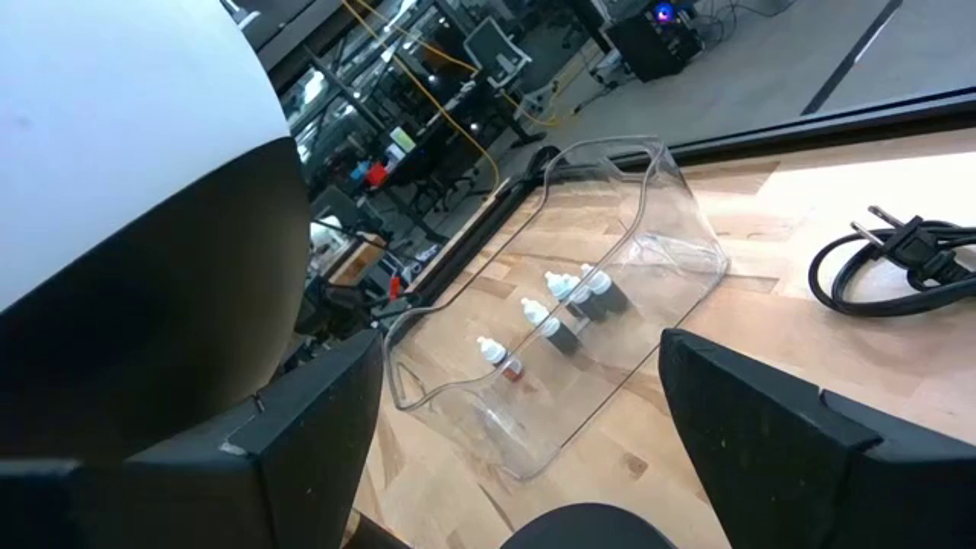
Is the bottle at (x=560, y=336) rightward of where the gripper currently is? Yes
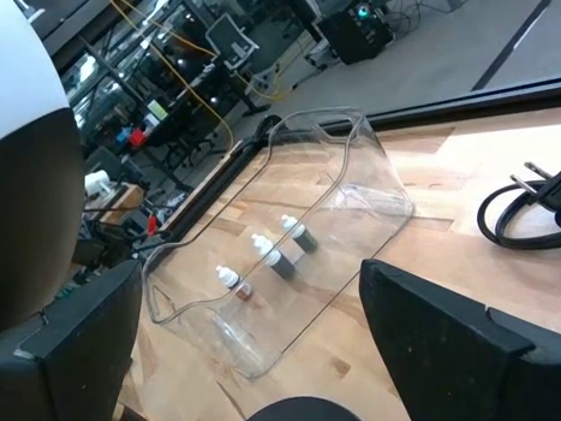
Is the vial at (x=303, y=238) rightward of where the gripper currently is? Yes
